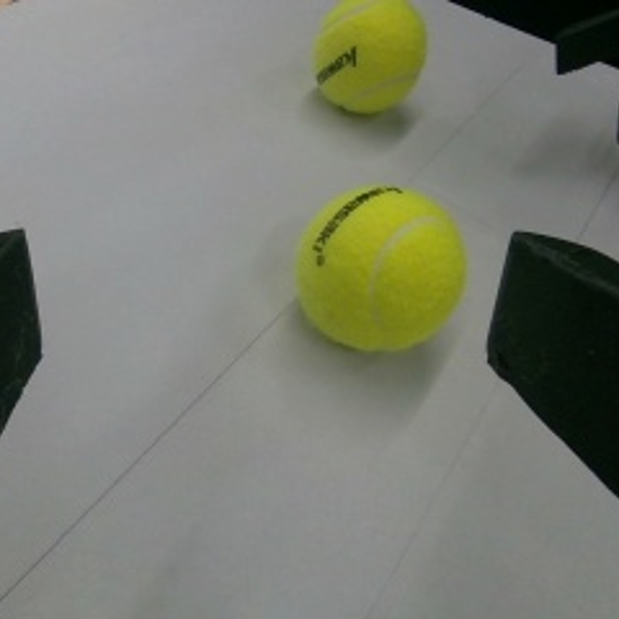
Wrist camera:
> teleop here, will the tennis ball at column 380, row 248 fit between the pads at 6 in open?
Yes.
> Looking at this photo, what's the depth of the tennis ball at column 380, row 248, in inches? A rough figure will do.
Around 8 in.
